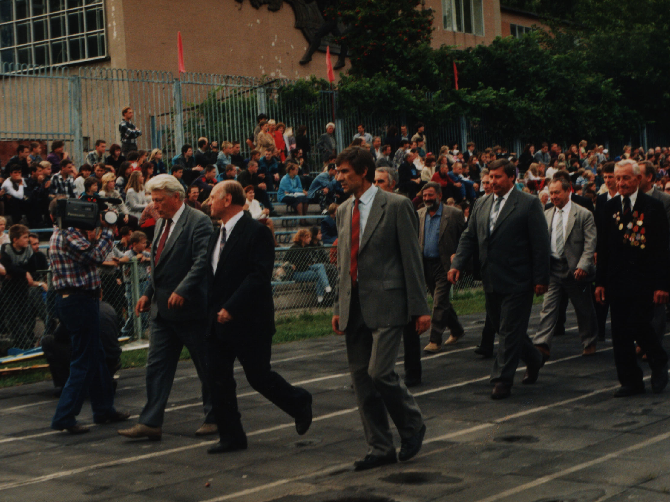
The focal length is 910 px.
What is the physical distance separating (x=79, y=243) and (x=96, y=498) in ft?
8.15

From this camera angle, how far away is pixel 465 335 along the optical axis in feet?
41.0

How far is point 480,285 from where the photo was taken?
17706mm

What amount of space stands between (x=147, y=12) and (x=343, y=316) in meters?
20.5

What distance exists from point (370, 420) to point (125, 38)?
19998 mm

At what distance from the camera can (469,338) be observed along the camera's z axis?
12.2m

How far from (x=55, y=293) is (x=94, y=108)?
30.9ft

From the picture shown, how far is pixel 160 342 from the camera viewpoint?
7212 mm

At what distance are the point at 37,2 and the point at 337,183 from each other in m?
11.2

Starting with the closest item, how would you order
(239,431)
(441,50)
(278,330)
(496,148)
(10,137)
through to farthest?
(239,431) → (278,330) → (10,137) → (496,148) → (441,50)

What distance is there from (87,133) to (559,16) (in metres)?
32.5

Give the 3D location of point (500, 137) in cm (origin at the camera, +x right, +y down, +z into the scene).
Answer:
(547, -377, 3036)

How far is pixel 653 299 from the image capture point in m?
7.74

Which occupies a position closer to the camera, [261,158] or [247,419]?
[247,419]

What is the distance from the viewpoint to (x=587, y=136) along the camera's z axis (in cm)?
3375

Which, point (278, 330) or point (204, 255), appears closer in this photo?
point (204, 255)

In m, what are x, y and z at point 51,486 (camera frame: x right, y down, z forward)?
(-1.87, 1.56, 5.98)

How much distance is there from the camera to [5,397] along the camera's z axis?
9470mm

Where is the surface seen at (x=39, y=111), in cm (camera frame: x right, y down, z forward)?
(-580, -275, 1781)

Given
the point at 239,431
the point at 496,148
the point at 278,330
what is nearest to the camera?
the point at 239,431

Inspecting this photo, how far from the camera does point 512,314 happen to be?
8.12 meters

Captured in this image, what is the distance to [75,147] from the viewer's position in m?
18.4

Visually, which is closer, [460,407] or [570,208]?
[460,407]
